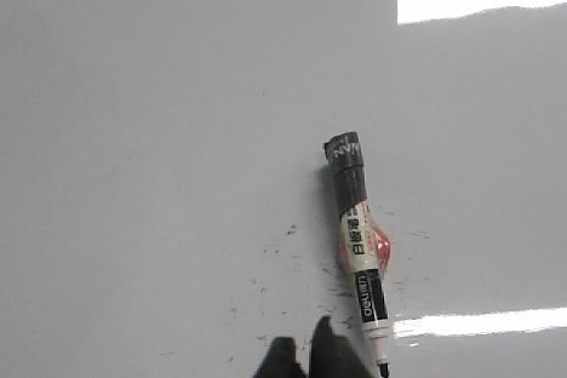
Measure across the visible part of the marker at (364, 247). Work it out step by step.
Physical span ≈ 13.6 cm
Edges: (347, 134), (385, 377)
Span in the image = √((385 − 347)² + (377 − 134)²) = 246 px
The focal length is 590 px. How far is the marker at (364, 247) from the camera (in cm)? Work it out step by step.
Depth = focal length × physical span ÷ span in the image = 590 × 13.6 ÷ 246 = 32.6 cm
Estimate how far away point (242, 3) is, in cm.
38.8
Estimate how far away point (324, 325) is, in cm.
13.0
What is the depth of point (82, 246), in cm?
36.2
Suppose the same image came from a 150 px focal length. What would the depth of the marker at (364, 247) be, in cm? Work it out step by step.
Depth = focal length × physical span ÷ span in the image = 150 × 13.6 ÷ 246 = 8.3 cm
